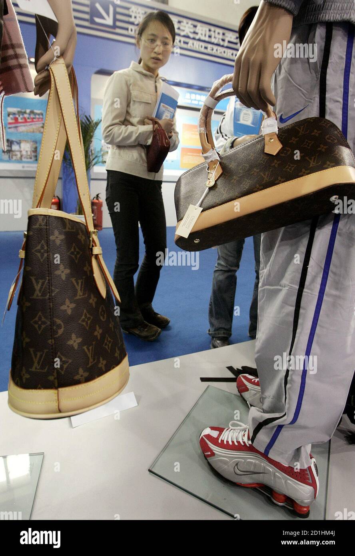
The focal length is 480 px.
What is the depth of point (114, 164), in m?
1.710
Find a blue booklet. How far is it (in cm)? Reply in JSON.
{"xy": [246, 120], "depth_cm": 162.4}
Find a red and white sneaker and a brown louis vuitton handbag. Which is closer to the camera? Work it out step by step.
Red and white sneaker: at (258, 467), depth ≈ 96.8 cm
Brown louis vuitton handbag: at (63, 288), depth ≈ 79.8 cm
Depths: 79.8 < 96.8
Answer: brown louis vuitton handbag
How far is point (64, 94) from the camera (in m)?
0.786
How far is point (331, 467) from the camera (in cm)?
108.0
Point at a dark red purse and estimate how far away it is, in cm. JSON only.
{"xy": [157, 147], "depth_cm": 165.7}
